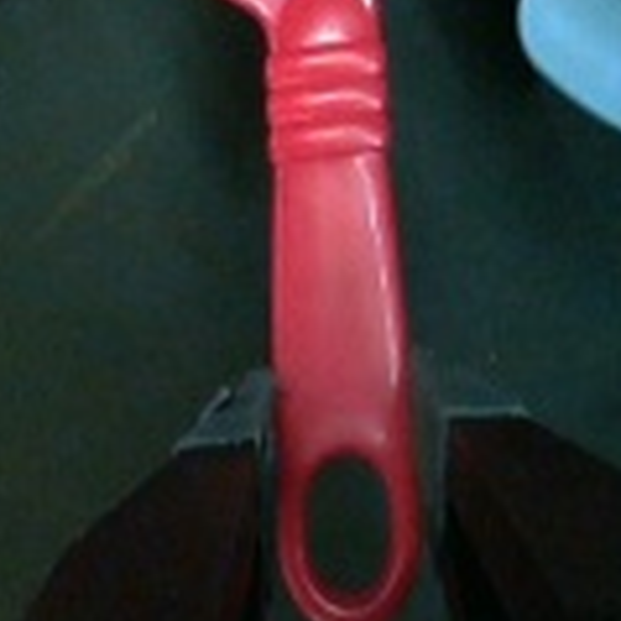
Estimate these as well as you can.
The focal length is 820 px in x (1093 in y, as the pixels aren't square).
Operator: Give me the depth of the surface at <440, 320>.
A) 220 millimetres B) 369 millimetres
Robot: A) 220 millimetres
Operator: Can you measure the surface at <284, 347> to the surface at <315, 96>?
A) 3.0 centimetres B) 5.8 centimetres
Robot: A) 3.0 centimetres
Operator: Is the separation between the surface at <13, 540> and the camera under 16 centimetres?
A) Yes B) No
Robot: B) No
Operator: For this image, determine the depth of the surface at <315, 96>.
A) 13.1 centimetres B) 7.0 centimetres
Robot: A) 13.1 centimetres
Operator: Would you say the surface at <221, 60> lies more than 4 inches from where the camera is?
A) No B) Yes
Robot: B) Yes
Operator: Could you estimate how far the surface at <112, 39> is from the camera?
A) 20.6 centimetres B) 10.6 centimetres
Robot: A) 20.6 centimetres
